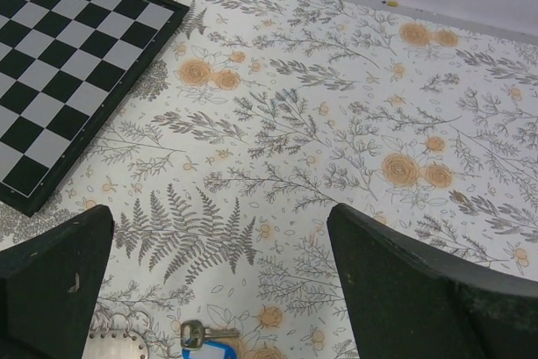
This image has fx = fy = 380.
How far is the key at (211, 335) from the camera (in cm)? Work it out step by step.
True size: about 5.2 cm
Edge pixels: (181, 335), (239, 335)
Size in the image = 239 - 181 = 58 px
Distance from the camera = focal length * true size / size in the image = 380 * 5.2 / 58 = 34.1 cm
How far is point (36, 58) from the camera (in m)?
0.451
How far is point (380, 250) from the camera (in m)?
0.101
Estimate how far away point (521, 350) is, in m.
0.055
